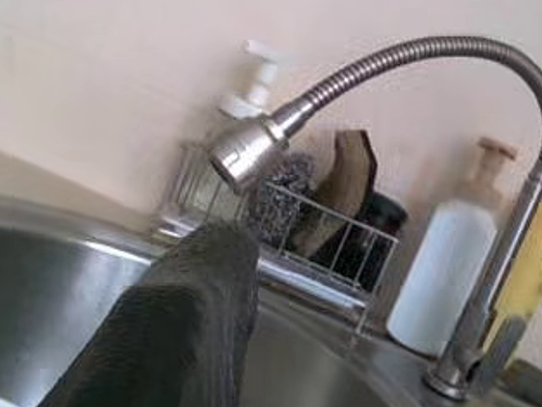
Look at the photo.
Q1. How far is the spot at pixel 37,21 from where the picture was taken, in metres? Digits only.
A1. 0.690

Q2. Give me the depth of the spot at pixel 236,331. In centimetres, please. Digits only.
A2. 8.4

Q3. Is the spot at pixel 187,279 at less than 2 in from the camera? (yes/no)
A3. No.

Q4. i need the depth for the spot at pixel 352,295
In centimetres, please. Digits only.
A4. 58.7

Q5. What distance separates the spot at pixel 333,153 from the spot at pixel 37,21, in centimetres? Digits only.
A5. 30.8

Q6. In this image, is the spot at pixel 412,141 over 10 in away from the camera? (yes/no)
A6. Yes.

